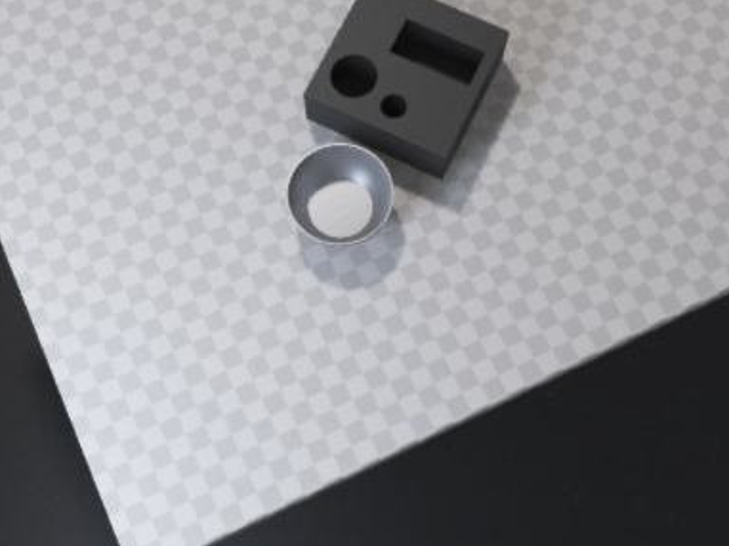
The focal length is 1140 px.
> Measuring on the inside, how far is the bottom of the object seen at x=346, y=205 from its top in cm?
3.7cm
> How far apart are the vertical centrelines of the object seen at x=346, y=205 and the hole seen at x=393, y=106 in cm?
9.3cm
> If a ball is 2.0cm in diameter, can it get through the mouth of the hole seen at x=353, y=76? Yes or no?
yes
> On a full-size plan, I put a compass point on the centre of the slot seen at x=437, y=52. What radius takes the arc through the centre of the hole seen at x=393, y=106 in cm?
6.8cm
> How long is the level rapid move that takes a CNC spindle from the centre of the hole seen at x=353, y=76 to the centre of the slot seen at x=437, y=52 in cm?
8.1cm
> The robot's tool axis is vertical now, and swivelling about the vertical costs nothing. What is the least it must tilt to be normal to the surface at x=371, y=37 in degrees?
0°
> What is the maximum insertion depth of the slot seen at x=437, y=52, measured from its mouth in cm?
4.4cm
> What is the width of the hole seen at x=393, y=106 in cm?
2.5cm
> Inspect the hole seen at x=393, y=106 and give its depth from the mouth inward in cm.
4.7cm
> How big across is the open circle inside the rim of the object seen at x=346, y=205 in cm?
9.4cm
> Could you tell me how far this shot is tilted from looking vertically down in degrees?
16°
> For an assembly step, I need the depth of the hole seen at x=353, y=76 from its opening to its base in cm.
4.6cm
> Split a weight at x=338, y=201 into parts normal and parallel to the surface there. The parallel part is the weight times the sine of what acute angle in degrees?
0°
